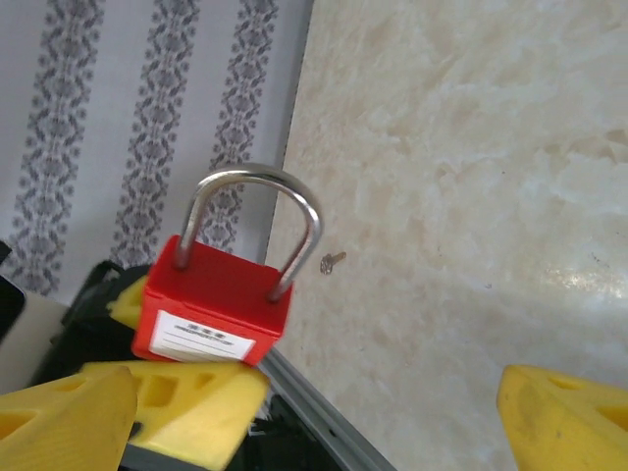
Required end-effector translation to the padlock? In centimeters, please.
2.7 cm to the left / 1.3 cm up / 1.5 cm forward

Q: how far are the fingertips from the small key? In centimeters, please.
38.3 cm

